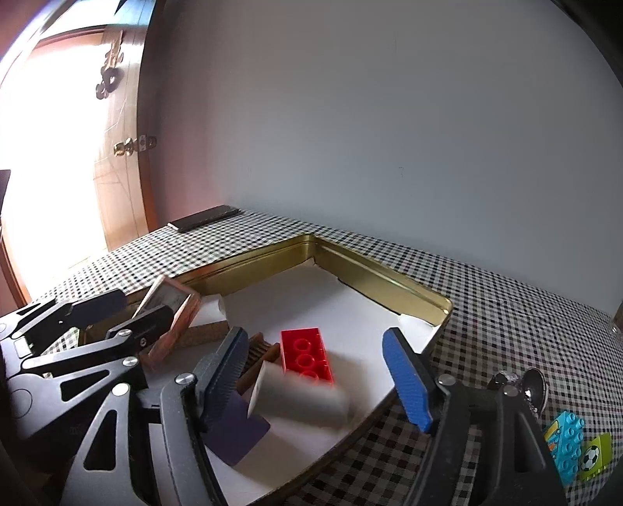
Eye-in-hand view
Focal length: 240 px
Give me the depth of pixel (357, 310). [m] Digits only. 0.24
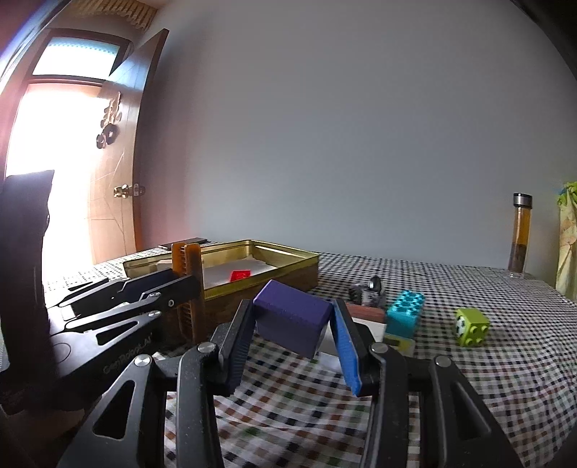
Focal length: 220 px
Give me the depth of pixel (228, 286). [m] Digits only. 0.23
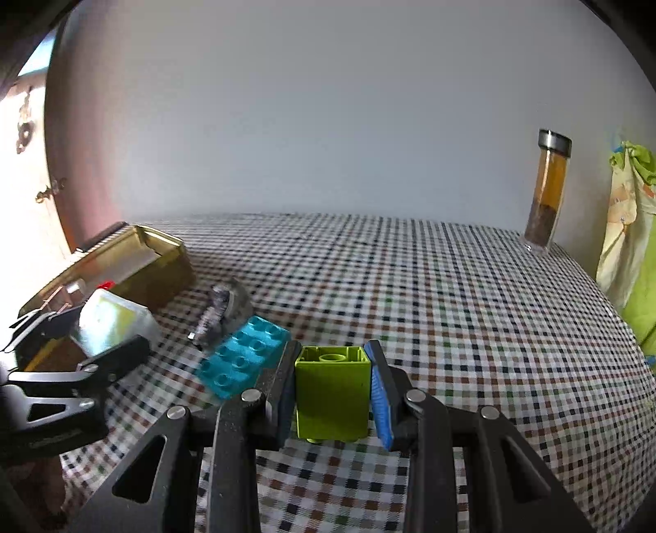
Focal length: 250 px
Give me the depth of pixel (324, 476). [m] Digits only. 0.11
